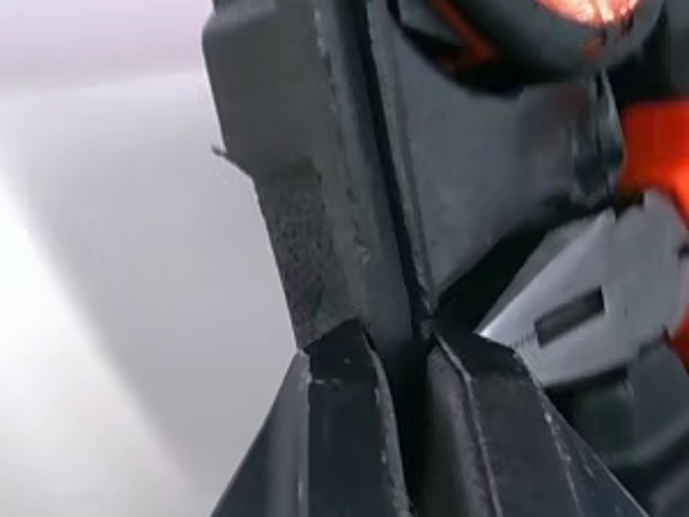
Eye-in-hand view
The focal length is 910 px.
(1) How much distance lies between the surface at (635, 476) and the surface at (336, 506), point to point?
A. 4.2 cm
B. 6.5 cm
C. 10.1 cm
Solution: B
(2) Say whether the surface at (444, 196) is located less than 6 cm from the camera that shot this.
A. No
B. Yes
Solution: A
(3) From where this photo was taken, how far away is the surface at (295, 366)?
A. 14.4 cm
B. 8.4 cm
Solution: B
(4) Who's closer to the camera, the surface at (81, 288) or the surface at (635, 476)?
A. the surface at (635, 476)
B. the surface at (81, 288)
Solution: A
(5) I'm trying to tell which is farther from the camera, the surface at (336, 506) or the surface at (423, 104).
A. the surface at (423, 104)
B. the surface at (336, 506)
Solution: A
(6) From the camera, how far is the surface at (370, 233)?
A. 4.5 cm
B. 12.8 cm
C. 9.0 cm
D. 6.3 cm
Solution: C
